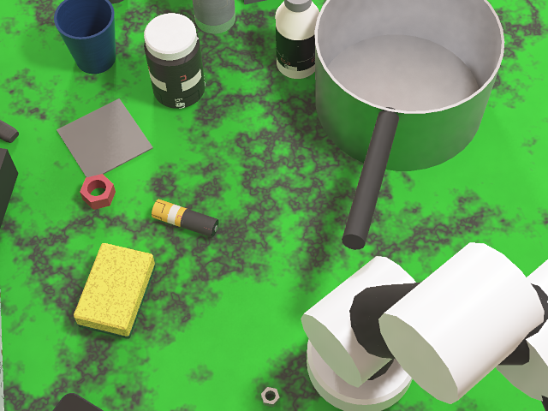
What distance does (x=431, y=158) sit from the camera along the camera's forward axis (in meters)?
1.079

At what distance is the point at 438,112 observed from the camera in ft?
3.267

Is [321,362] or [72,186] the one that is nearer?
[321,362]

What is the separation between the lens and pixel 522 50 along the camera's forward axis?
3.855ft

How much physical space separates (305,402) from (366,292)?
0.172m

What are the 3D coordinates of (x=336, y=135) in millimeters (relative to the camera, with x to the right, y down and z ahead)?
(69, -78, 1097)

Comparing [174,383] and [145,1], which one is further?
[145,1]

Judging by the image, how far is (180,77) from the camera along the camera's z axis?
1085mm

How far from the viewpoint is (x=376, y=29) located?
1.173 m

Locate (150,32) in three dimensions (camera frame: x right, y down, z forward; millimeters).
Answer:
(-134, -186, 1063)

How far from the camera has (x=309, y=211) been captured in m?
1.071

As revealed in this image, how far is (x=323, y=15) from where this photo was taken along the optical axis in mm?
1067

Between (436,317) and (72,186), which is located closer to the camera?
(436,317)

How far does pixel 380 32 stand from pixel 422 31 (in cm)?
5.0

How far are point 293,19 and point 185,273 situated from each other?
0.302 metres

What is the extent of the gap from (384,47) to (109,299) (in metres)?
0.449

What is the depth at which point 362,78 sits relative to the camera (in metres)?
1.153
